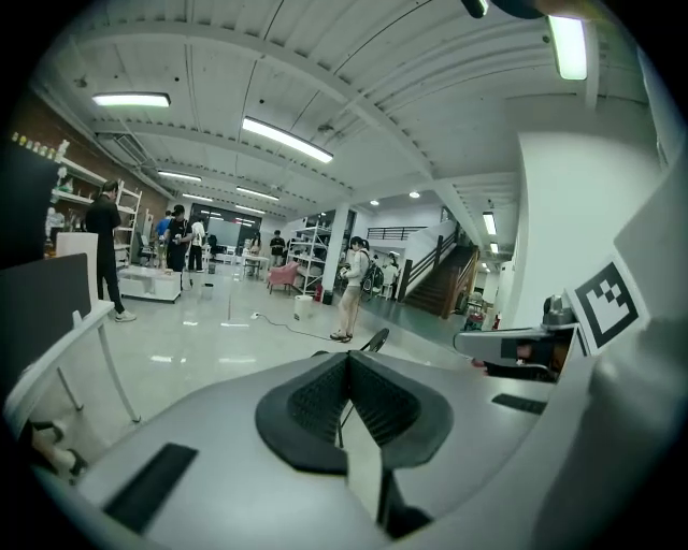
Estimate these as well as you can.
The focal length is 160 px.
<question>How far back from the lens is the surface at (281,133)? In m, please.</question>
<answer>Approx. 1.442 m</answer>
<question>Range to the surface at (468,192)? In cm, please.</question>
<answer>Approx. 244.1 cm</answer>
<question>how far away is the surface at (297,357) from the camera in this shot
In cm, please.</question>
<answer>Approx. 166.6 cm</answer>
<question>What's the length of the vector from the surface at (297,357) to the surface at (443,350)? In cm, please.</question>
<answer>Approx. 189.5 cm</answer>
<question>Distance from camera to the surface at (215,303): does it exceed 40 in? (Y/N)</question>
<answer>Y</answer>
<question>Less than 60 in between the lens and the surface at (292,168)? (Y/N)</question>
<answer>N</answer>
